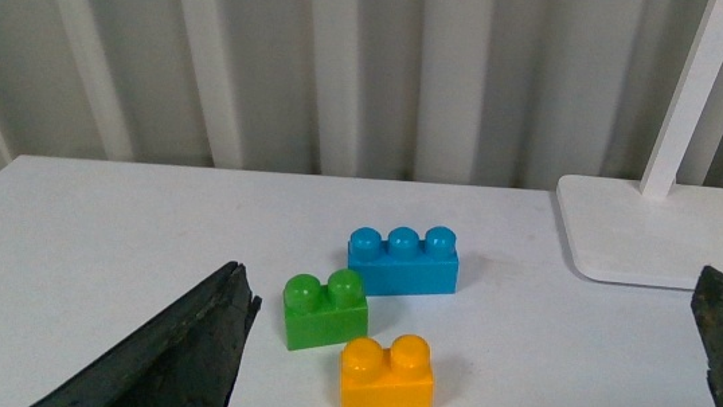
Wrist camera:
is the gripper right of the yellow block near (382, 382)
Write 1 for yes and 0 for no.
1

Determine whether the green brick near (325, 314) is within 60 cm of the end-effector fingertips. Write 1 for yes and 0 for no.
1

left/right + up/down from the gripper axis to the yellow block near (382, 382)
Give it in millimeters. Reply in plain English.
The alignment correction needed for the yellow block near (382, 382) in the gripper's own frame is 32 mm left and 234 mm down.

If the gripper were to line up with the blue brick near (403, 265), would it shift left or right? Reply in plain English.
The side of the gripper that the blue brick near (403, 265) is on is the left.

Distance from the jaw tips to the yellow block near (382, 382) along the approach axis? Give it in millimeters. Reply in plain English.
The along-axis distance from the fingertips to the yellow block near (382, 382) works out to 169 mm.

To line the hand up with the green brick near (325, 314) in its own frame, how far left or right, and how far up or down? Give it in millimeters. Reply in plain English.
The in-plane displacement from the gripper axis to the green brick near (325, 314) amounts to 79 mm left and 229 mm down.

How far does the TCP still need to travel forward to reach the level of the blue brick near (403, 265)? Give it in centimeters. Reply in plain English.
To be level with the blue brick near (403, 265), the gripper must still advance 29.0 cm.

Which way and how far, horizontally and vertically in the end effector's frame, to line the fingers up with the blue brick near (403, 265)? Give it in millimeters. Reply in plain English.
Aligning the claw with the blue brick near (403, 265) in the end effector's frame takes 20 mm left and 229 mm down.

